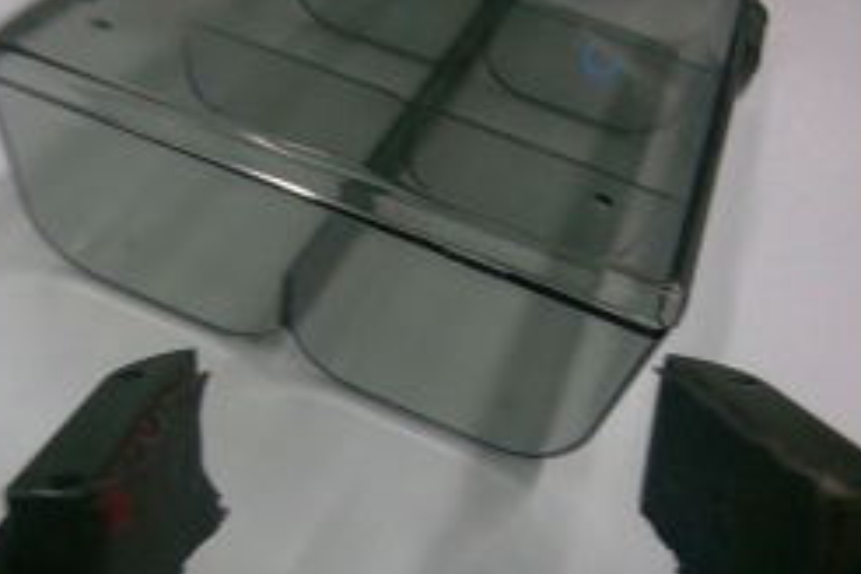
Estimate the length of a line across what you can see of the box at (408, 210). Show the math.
Real span ~ 12.9 cm
Opposite edges: (26, 210), (705, 210)
Span in pixels = 705 - 26 = 679 px
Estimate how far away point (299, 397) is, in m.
0.153
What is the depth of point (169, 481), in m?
0.084
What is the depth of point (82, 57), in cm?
15.3
